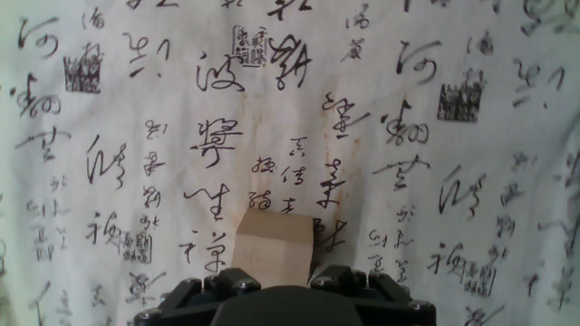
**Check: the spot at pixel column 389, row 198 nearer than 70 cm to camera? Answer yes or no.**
Yes.

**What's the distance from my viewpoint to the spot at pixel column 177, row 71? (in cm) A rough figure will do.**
Its depth is about 33 cm.

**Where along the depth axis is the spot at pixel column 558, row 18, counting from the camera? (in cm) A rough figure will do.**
It's roughly 30 cm from the lens.

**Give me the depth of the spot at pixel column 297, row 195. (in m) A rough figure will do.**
0.35 m from the camera.

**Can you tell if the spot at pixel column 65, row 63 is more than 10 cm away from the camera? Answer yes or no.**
Yes.

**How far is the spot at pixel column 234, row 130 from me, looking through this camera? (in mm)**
I'd say 339 mm.

